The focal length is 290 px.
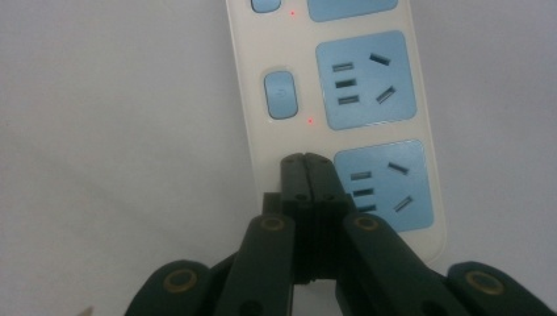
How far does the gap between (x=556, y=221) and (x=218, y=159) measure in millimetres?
166

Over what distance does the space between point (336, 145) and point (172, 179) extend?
0.272 feet

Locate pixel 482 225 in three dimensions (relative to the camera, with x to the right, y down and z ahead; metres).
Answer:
(0.100, 0.033, 0.138)

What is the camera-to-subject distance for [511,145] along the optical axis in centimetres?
13.8

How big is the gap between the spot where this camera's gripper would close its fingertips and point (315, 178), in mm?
30

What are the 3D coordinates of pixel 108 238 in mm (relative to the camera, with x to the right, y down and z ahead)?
(-86, 41, 143)

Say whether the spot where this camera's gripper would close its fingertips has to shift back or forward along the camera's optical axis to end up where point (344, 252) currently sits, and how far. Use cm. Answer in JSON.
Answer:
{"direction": "back", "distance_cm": 4.2}

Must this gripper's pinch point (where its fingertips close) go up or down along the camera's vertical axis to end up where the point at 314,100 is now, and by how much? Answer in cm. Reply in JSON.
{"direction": "up", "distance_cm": 2.8}

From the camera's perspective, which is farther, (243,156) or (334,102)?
(243,156)

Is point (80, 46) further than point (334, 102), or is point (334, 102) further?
point (80, 46)

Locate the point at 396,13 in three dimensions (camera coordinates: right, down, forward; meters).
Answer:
(0.045, -0.055, 0.108)

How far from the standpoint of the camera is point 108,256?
143 millimetres

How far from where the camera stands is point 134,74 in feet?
0.47

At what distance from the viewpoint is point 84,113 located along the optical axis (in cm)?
14.3

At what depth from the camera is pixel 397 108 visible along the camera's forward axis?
0.356 ft

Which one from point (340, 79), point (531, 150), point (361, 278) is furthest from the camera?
point (531, 150)

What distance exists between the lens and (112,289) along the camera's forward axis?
5.65 inches

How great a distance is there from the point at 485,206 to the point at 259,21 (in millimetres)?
135

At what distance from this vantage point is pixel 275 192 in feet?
0.31

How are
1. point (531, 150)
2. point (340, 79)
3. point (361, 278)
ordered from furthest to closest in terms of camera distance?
point (531, 150), point (340, 79), point (361, 278)

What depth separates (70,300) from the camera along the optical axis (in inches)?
5.67

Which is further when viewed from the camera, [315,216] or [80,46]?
[80,46]

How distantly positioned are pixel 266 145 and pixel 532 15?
0.473ft

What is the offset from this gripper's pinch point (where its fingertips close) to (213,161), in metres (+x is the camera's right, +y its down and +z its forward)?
(-0.041, -0.005, 0.029)

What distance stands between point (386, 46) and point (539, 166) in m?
0.10

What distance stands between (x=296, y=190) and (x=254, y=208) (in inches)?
2.60

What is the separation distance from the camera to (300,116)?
0.362ft
